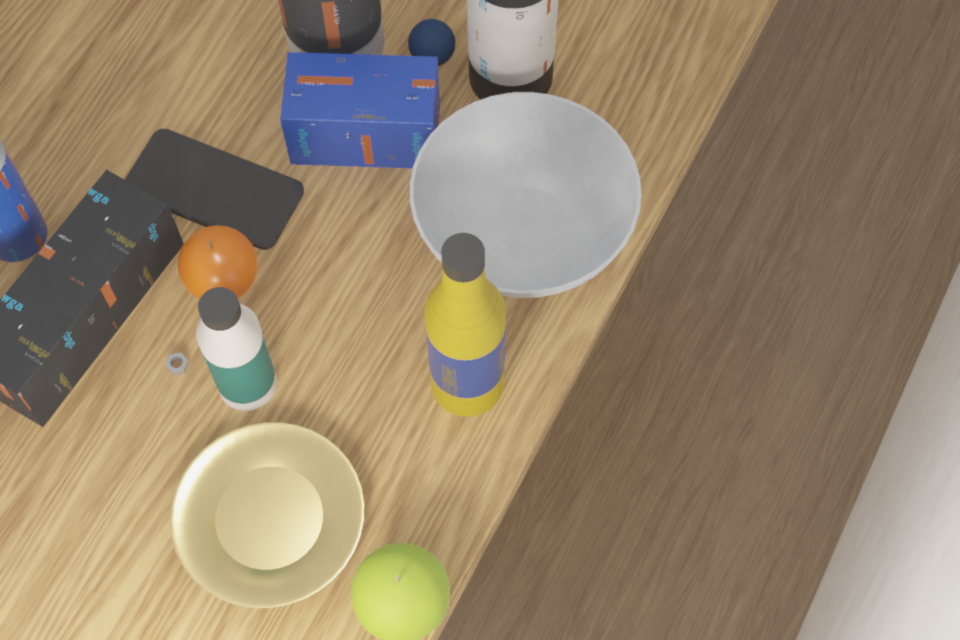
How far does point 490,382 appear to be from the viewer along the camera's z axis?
117.9 cm

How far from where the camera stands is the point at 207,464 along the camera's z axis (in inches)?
47.16

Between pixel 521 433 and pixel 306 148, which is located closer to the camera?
pixel 521 433

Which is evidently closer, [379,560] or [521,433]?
[379,560]

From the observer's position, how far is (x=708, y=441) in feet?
6.320

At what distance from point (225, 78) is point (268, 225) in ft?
0.536

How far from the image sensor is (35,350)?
1.175 m

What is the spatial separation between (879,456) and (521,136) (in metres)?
0.780

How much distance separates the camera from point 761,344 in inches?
78.07

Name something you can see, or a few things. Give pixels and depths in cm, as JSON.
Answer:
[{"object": "box", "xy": [358, 108], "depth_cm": 126.6}, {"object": "bottle", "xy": [235, 350], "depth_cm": 113.3}]

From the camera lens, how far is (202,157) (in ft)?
4.341

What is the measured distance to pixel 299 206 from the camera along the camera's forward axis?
131.1cm

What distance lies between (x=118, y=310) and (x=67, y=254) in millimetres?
65

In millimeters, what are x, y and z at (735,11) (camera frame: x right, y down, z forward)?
(236, -285, 1396)

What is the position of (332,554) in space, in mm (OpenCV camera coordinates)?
(-114, 181, 1167)

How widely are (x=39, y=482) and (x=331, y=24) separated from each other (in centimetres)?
44.9

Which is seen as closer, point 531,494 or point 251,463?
point 251,463

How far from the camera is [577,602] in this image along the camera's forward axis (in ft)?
6.034
